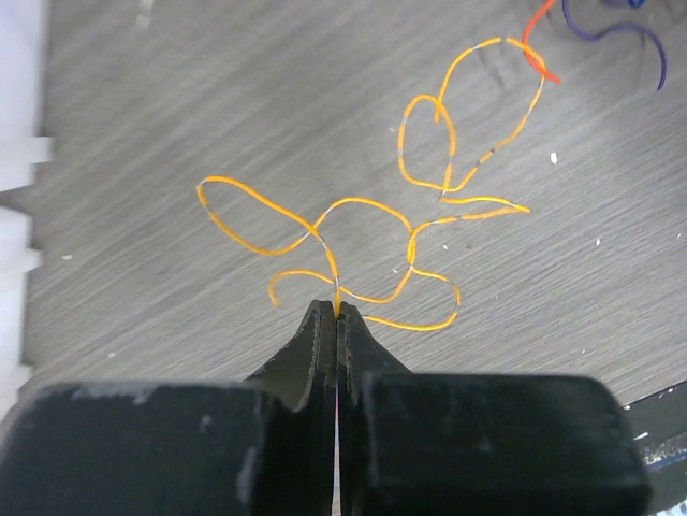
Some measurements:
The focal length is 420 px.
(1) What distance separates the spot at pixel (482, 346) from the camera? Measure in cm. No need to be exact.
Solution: 28 cm
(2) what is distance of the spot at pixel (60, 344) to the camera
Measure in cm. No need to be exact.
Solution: 29 cm
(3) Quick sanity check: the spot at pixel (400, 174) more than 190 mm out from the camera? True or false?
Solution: true
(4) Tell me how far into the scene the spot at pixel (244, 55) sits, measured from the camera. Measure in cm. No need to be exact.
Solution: 23 cm
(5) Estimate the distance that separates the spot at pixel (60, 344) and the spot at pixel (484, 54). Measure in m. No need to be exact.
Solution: 0.33 m
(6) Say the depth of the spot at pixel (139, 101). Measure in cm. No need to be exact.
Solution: 24 cm
